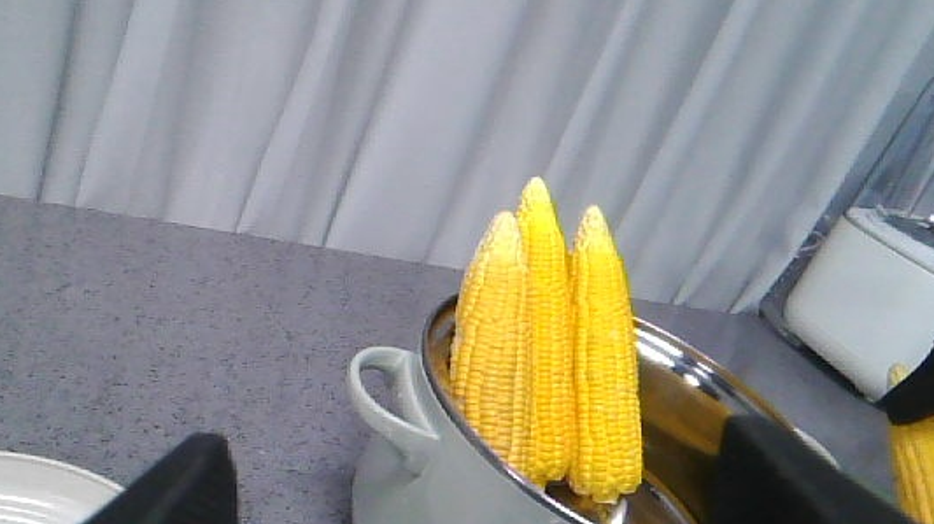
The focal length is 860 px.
Question: Which lateral direction should the end effector move to line up with the white plate at column 6, row 503?
Answer: Left.

Question: Direction check: does moving the white plate at column 6, row 503 to the corn mean going left or right in the image?
Answer: Right.

Question: Does the gripper overshoot the white plate at column 6, row 503 with its fingertips when it advances 0.1 m in its pointing direction? (yes/no)
Answer: No.

